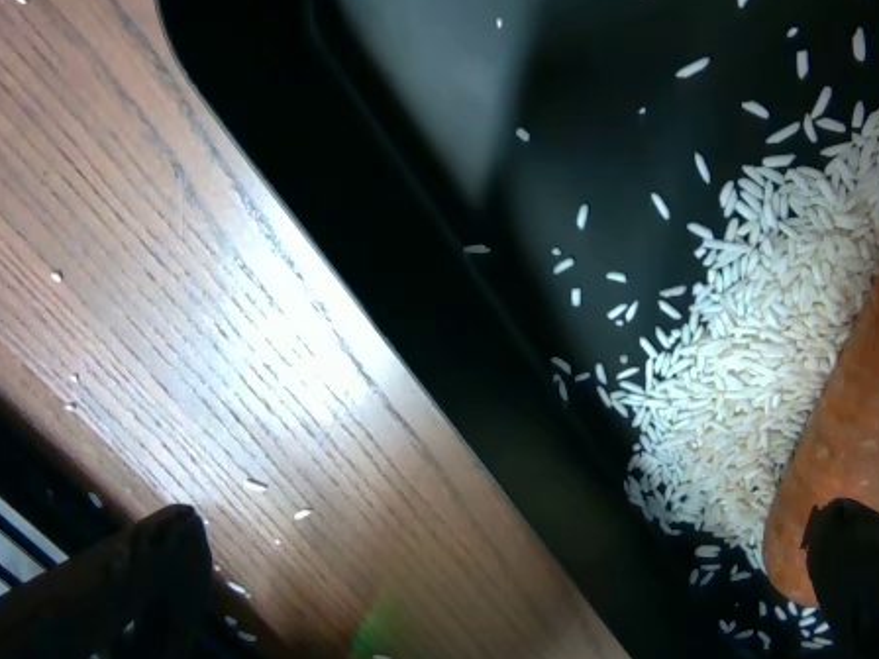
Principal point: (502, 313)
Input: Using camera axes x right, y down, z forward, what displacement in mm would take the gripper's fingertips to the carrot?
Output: 84, -8, 48
